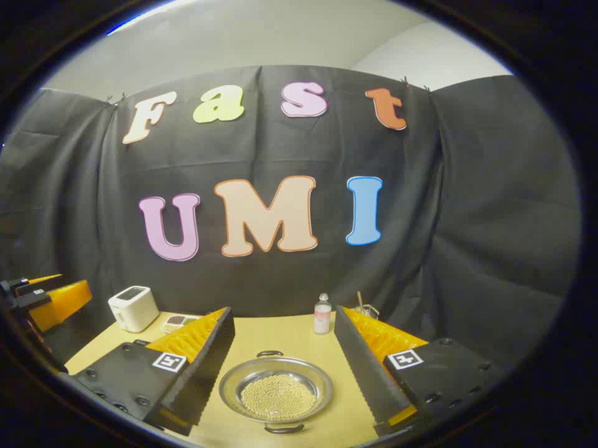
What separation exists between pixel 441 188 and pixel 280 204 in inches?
31.61

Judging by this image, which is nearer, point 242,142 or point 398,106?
point 242,142

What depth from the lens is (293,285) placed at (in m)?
0.791

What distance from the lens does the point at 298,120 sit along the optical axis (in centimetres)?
73.3

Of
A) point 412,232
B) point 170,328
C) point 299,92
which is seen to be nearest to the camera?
point 170,328

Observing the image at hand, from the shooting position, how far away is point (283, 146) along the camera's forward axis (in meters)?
0.732

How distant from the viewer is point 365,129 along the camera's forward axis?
777mm

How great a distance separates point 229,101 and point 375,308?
1288 mm

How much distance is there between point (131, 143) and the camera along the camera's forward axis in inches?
24.06

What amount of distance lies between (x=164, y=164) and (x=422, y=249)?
1252 mm

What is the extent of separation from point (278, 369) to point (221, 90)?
1.220 metres

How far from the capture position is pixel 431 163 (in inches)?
31.40

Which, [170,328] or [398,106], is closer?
[170,328]

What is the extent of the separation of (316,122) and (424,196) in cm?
63.8

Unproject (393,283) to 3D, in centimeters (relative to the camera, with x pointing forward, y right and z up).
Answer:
(86.2, 46.9, -32.4)

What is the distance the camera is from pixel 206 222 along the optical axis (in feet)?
2.356

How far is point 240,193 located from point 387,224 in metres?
0.644

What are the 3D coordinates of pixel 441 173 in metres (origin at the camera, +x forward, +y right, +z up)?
(0.805, 0.731, 0.292)

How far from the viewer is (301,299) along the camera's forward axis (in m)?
0.802

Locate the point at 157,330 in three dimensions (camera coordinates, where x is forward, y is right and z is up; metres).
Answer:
(0.550, -0.570, -0.495)

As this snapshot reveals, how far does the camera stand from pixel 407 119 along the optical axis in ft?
2.620

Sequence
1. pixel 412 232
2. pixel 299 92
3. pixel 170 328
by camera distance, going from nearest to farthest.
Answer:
pixel 170 328
pixel 299 92
pixel 412 232

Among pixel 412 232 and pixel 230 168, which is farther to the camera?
pixel 412 232
